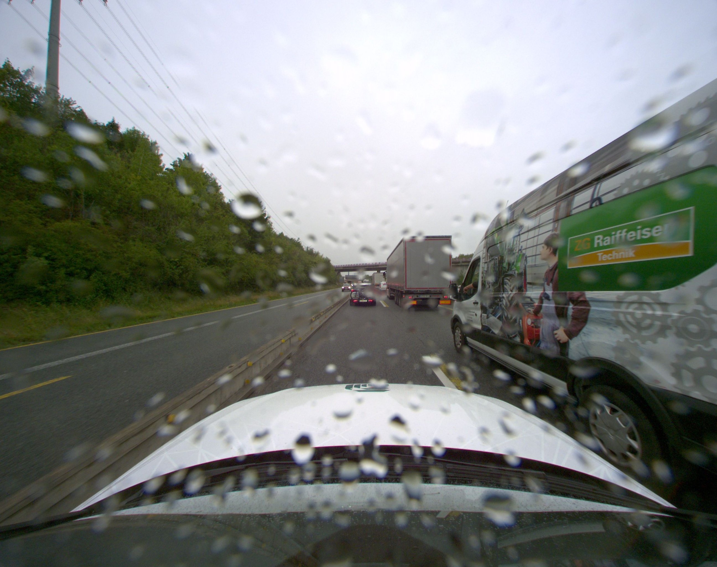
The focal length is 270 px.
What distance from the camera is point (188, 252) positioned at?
19.2 meters

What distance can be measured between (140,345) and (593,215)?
9.30 meters

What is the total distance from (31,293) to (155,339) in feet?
25.4

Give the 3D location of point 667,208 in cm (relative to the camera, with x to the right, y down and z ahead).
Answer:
(196, -47, 173)

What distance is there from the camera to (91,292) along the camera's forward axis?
12.2 metres

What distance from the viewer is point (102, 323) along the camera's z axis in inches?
390

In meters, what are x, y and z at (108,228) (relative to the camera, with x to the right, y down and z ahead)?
(-14.87, -3.08, 15.65)

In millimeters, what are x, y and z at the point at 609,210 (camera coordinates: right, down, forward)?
(1969, -562, 2147)

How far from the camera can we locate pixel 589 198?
235cm

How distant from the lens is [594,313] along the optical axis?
88.6 inches

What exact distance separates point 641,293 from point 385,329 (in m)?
7.08

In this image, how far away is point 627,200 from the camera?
2001 millimetres

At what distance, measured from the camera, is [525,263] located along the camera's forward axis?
3247mm

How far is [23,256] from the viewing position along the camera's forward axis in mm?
10645

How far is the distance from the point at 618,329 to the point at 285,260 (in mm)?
54988

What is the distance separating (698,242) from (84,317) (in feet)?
50.1

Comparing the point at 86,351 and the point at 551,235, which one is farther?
the point at 86,351

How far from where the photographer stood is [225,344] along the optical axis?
6.99 meters

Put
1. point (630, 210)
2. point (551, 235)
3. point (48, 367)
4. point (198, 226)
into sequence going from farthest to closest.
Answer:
point (198, 226) > point (48, 367) > point (551, 235) > point (630, 210)

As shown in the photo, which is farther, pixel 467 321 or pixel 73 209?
pixel 73 209

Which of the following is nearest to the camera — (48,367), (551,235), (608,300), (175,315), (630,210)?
(630,210)

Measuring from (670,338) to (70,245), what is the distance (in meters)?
18.2

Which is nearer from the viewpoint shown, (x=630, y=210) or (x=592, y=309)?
(x=630, y=210)
